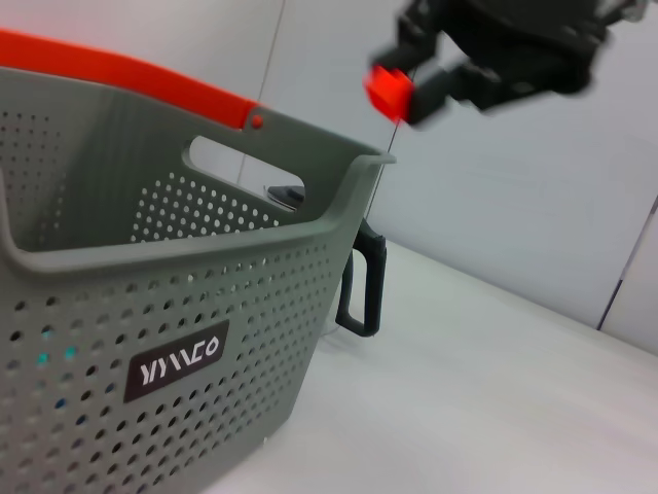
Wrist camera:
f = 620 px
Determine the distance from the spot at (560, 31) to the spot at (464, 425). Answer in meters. 0.301 m or so.
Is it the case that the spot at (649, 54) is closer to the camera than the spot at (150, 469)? No.
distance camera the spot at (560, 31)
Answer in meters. Close to 0.345 m.
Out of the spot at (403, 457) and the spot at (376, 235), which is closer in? The spot at (403, 457), I think.
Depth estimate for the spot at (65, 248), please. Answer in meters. About 0.491 m from the camera.
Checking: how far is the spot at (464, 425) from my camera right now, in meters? That's 0.499 m.
